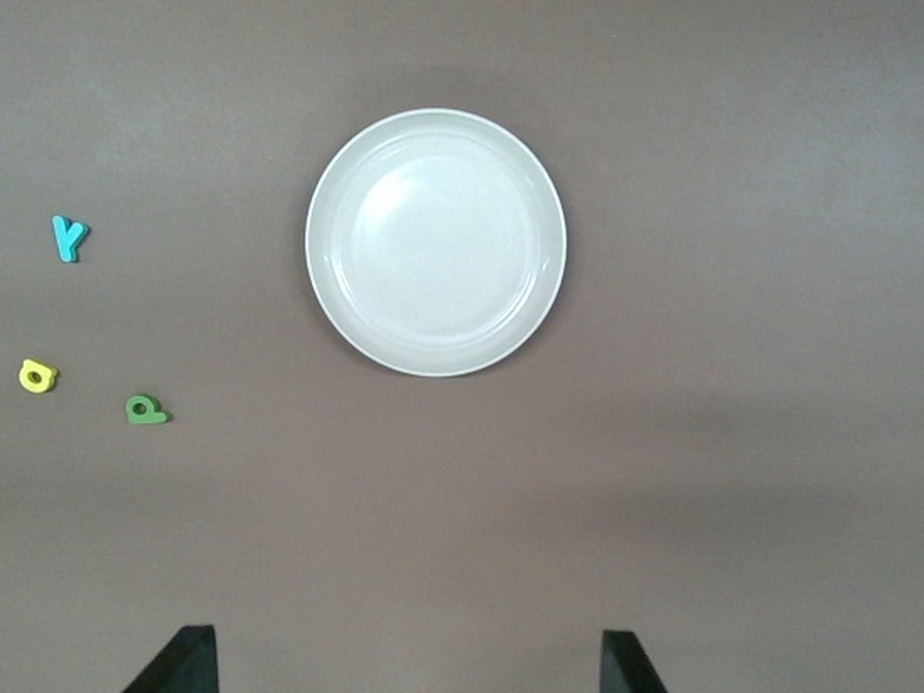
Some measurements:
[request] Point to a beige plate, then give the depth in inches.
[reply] (435, 241), 20.2 in
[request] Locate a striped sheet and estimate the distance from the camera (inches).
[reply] This photo doesn't show any striped sheet.
